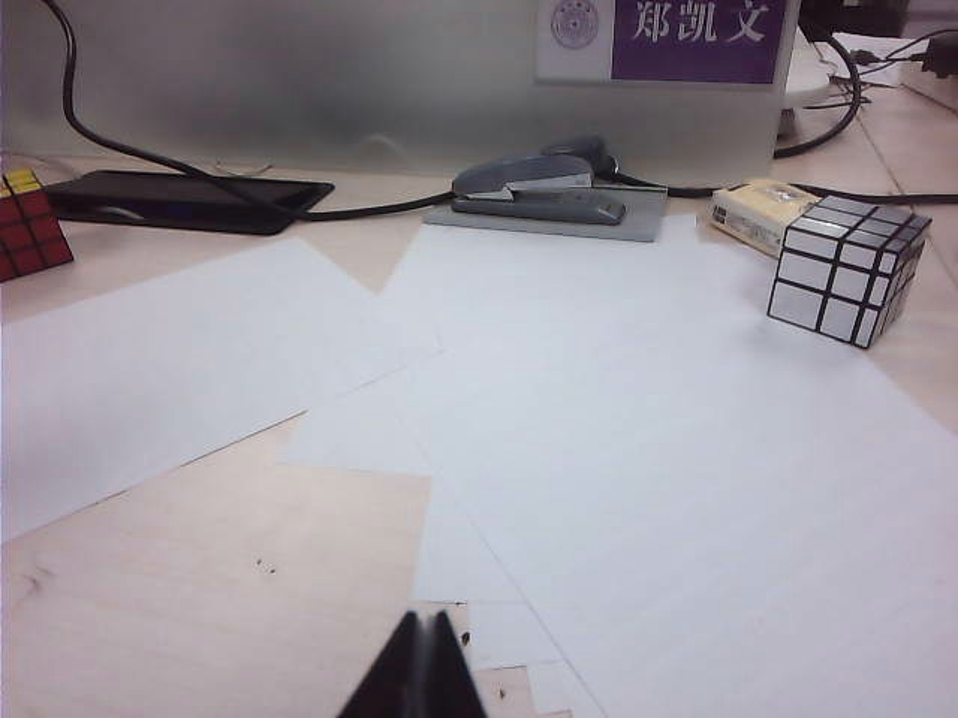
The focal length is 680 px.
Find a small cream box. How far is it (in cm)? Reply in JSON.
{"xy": [761, 213], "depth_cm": 45.9}
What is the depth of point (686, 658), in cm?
23.0
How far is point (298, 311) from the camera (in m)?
0.433
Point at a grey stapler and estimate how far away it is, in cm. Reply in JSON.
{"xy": [542, 187], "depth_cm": 51.8}
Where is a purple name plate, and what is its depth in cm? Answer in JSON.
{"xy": [696, 30], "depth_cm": 49.9}
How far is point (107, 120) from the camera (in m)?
0.693
